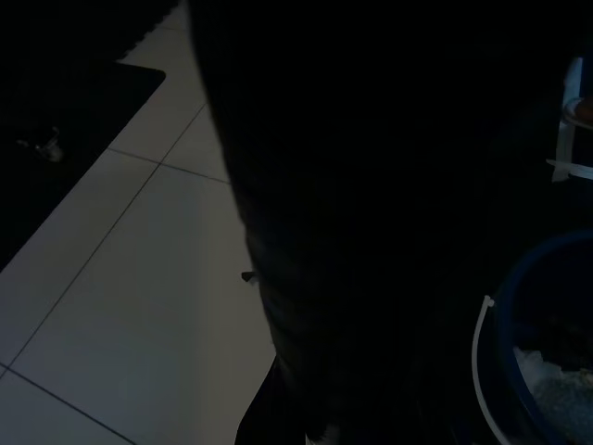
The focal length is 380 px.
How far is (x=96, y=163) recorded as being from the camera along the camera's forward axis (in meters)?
0.858

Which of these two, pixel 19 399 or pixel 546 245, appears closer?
pixel 546 245

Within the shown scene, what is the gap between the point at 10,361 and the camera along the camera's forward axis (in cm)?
73.0

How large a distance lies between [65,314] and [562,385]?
876 millimetres

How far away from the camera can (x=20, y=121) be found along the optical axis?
0.904 metres

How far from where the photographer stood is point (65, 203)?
0.835m

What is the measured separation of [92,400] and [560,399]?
0.772 metres

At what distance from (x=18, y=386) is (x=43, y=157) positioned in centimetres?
50.2

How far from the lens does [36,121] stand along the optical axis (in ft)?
2.953

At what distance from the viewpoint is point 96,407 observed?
0.685 m

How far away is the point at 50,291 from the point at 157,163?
13.77 inches

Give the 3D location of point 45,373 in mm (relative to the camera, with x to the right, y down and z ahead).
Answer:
(-494, 289, 715)

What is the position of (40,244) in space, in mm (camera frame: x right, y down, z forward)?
(-572, 45, 810)

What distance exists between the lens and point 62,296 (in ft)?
2.513

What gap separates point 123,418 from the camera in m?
0.674

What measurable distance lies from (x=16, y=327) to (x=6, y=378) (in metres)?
0.096

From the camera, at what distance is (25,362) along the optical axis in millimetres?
727

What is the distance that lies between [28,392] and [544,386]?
34.98 inches

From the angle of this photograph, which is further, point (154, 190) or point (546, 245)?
point (154, 190)

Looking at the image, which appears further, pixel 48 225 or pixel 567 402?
pixel 48 225

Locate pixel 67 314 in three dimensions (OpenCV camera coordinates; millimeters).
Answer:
(-475, 185, 751)
